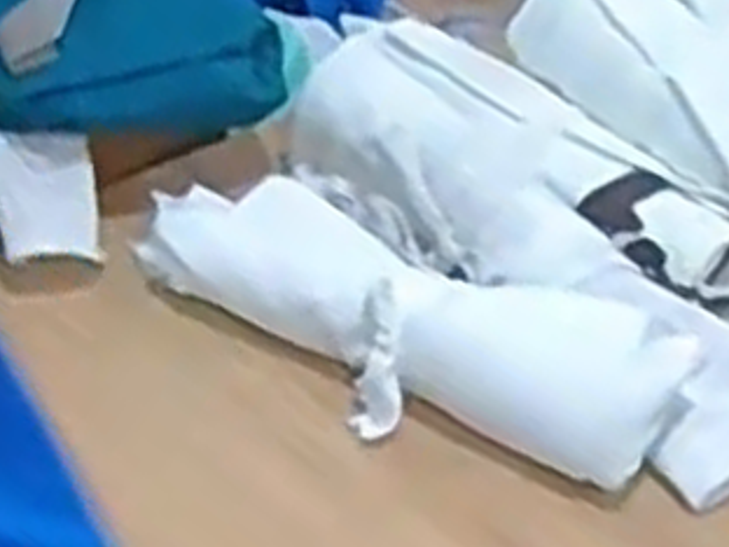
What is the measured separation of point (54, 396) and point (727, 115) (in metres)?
0.37

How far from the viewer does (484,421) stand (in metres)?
0.79

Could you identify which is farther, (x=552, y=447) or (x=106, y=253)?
(x=106, y=253)

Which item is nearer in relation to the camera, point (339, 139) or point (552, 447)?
point (552, 447)

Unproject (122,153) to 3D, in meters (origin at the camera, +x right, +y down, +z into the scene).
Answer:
(-0.136, -0.068, 0.916)

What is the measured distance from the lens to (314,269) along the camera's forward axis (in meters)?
0.80

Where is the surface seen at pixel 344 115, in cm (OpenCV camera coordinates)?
(-1.1, -8.6, 89.7)

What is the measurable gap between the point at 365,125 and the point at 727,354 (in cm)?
21.9

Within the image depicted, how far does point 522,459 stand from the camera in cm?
78.5

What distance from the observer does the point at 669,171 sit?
90.6 cm

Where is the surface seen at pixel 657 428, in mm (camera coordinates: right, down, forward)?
(134, 72, 783)

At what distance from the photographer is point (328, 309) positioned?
797mm

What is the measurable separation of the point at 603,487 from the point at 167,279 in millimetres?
236

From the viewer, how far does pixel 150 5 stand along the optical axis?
34.14 inches

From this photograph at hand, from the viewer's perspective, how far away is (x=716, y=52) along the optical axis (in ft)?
2.94

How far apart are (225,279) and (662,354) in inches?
8.28

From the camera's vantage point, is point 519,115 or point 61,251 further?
point 519,115

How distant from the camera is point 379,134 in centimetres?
87.3

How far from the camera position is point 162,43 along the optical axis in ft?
2.81

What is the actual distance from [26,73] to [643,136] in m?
0.33

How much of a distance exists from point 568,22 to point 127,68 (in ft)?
0.83
